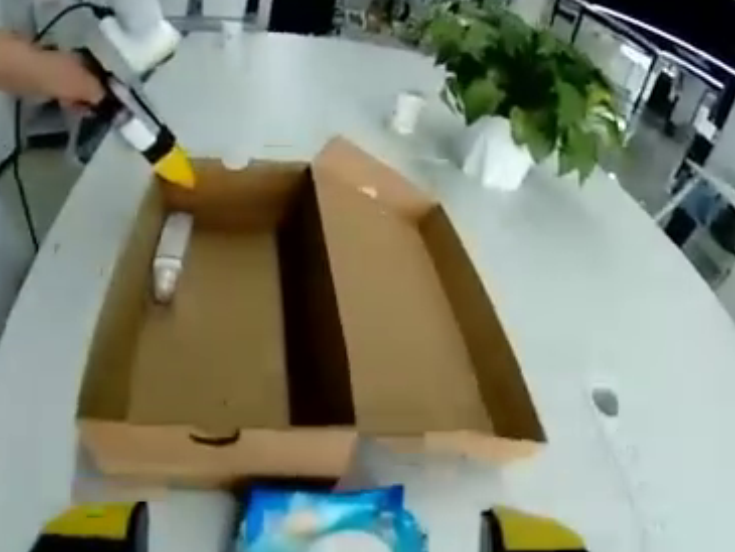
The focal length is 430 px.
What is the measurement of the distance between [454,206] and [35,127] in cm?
256.0

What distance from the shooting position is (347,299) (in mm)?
290

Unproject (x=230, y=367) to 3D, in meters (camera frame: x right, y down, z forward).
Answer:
(-0.108, 0.073, 0.321)

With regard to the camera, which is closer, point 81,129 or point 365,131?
point 365,131

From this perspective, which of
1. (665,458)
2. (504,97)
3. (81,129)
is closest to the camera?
(665,458)

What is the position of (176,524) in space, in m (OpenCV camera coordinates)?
(-0.119, 0.159, 0.218)

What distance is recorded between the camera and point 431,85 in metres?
1.211

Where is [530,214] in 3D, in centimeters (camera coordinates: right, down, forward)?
(27.6, -10.6, 67.6)

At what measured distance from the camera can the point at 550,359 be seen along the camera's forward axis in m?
0.425

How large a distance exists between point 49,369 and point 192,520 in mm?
176

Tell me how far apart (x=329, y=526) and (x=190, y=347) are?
0.614ft

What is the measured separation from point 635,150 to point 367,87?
17.891 feet

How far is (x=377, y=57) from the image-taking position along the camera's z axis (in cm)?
137.7

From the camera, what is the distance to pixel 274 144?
64.1cm

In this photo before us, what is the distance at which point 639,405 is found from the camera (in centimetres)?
40.7

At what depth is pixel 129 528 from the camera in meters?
0.078

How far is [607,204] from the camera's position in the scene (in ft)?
2.806

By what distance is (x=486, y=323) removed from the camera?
372 millimetres

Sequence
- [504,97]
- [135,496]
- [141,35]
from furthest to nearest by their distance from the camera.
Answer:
[504,97], [141,35], [135,496]

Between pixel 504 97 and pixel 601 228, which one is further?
pixel 601 228

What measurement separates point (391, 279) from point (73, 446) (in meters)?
0.289

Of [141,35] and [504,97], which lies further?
[504,97]

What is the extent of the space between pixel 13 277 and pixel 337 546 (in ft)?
1.294
